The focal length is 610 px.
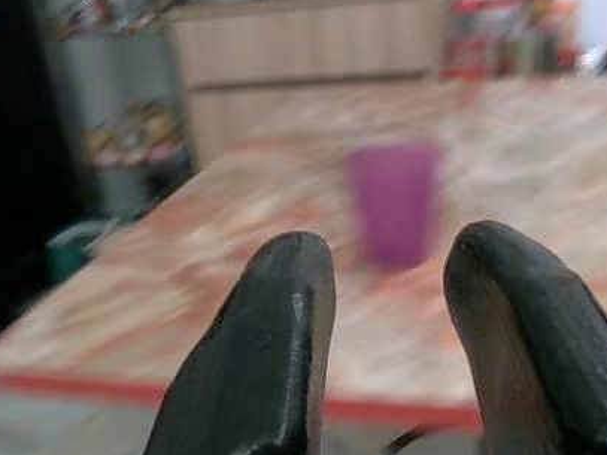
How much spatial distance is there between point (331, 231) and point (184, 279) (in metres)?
0.12

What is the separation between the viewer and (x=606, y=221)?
1.441 ft

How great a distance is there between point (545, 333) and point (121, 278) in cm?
41.4

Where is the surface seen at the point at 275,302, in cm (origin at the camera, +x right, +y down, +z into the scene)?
(-0.3, 0.9, 7.4)

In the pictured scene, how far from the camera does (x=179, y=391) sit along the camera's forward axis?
6.7cm

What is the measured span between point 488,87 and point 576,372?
2.997 ft

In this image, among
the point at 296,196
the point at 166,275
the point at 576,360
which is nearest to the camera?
the point at 576,360

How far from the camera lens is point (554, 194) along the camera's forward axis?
0.50 m

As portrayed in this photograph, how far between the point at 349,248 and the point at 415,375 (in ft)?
0.52

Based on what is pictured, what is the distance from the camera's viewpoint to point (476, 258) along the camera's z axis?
87 millimetres

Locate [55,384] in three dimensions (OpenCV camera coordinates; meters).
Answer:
(-0.139, 0.088, 0.356)

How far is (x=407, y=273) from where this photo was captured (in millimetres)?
403

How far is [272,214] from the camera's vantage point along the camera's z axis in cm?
53.0

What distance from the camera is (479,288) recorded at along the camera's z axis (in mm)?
85

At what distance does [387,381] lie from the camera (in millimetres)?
303

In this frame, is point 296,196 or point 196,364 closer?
point 196,364

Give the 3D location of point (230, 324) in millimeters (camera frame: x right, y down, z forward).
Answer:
(-8, 11, 72)

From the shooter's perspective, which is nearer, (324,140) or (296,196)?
(296,196)

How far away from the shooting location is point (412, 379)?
302mm

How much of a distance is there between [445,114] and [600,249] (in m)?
0.45

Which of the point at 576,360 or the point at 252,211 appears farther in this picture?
the point at 252,211

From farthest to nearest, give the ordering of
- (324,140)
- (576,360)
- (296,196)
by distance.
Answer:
(324,140) → (296,196) → (576,360)
